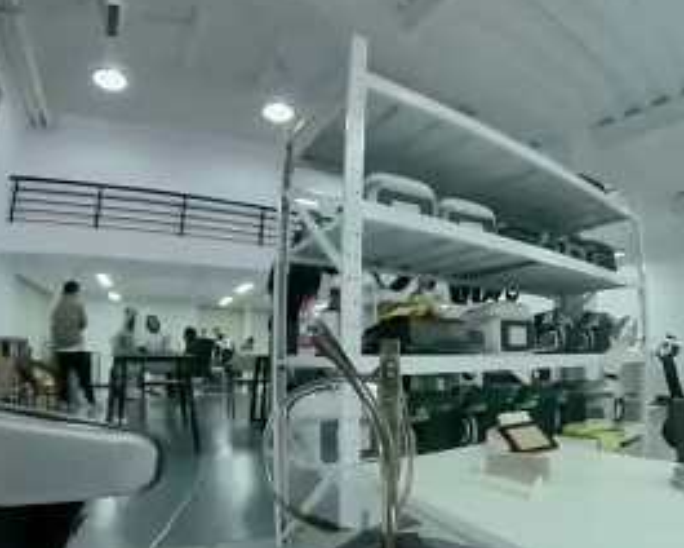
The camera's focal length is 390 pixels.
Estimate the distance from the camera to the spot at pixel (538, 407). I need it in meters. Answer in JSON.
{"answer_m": 1.45}

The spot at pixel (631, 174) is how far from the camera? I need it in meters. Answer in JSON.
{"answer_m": 3.36}

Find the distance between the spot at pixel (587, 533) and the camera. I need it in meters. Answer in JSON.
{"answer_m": 0.43}

